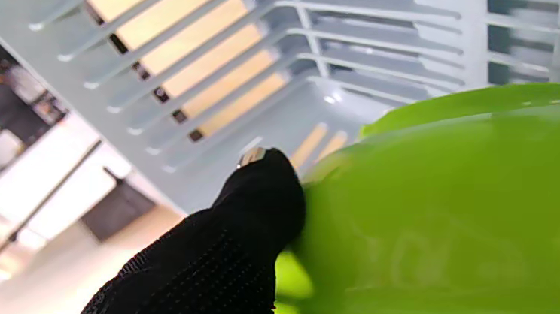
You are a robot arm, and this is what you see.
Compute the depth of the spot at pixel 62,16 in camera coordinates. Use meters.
Close to 0.242 m.
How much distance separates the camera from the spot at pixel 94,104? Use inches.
It's roughly 10.7 in from the lens.
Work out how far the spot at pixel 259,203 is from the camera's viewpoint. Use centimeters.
10.0 cm, roughly.
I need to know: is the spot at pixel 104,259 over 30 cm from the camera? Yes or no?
yes
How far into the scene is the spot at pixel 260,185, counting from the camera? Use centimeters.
Somewhere near 10.6 cm.
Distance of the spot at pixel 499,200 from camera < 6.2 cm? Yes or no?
no
